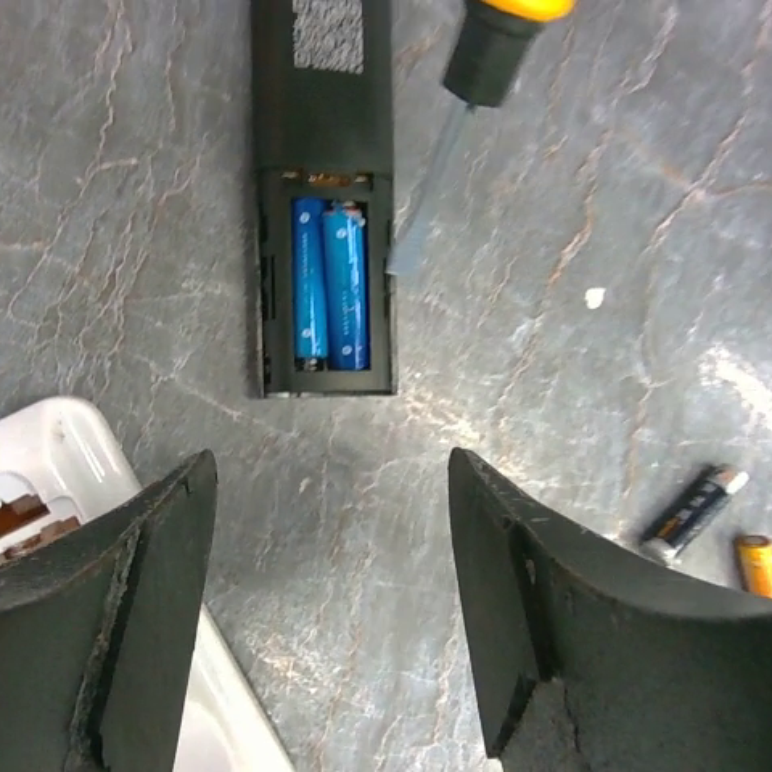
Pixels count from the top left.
### my fingertips and the dark battery at <710, 491>, less than 20 centimetres apart?
Yes

### In this wrist-cam shot, is the screwdriver at <499, 31> on the left or the right side of the fingers?
Right

### How much more must the gripper move forward for its fingers to be level with the screwdriver at <499, 31>?
2.4 centimetres

